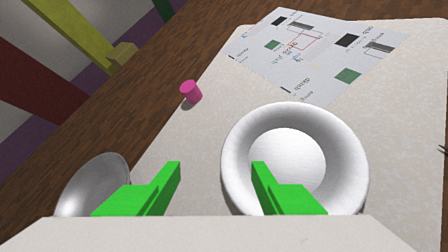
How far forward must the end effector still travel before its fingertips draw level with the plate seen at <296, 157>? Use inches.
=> ~2.6in
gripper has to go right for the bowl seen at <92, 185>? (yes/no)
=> No
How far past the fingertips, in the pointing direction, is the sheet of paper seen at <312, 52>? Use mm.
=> ~192mm
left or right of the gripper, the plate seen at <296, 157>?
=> Right
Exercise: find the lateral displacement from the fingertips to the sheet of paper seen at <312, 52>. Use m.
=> Right by 0.186m
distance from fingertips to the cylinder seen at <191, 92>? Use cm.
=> ~21.3cm
